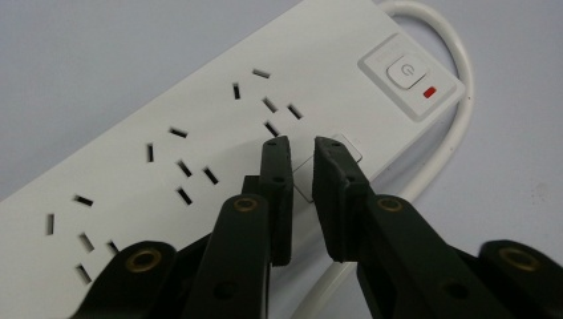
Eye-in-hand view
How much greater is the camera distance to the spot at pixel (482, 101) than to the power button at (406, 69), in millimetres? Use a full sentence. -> The distance from the camera to the spot at pixel (482, 101) minus the distance to the power button at (406, 69) comes out to 27mm.
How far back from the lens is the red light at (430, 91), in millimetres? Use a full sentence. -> The distance between the lens and the red light at (430, 91) is 125mm.
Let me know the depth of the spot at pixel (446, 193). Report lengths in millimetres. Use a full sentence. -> Along the camera's viewing axis, the spot at pixel (446, 193) is 139mm out.
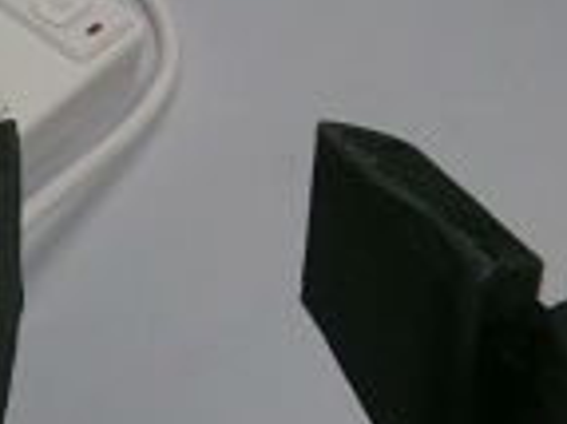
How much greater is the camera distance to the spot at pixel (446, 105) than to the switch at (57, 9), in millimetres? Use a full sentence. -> The distance from the camera to the spot at pixel (446, 105) minus the distance to the switch at (57, 9) comes out to 79mm.
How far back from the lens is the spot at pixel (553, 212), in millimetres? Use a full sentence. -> The distance between the lens and the spot at pixel (553, 212) is 329mm.
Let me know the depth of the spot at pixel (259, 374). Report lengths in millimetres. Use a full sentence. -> Along the camera's viewing axis, the spot at pixel (259, 374) is 248mm out.
